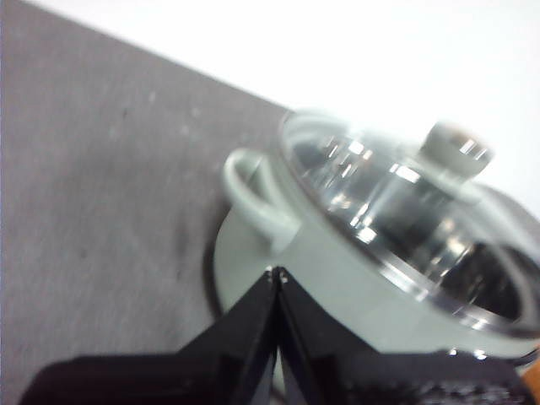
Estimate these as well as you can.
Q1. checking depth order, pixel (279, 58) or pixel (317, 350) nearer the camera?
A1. pixel (317, 350)

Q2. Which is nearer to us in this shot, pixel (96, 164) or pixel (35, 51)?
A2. pixel (96, 164)

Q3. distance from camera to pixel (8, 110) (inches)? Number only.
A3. 15.1

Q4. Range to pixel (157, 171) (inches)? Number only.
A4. 16.4

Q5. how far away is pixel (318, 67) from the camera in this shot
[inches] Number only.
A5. 30.4

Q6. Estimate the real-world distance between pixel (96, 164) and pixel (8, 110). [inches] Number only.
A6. 4.1

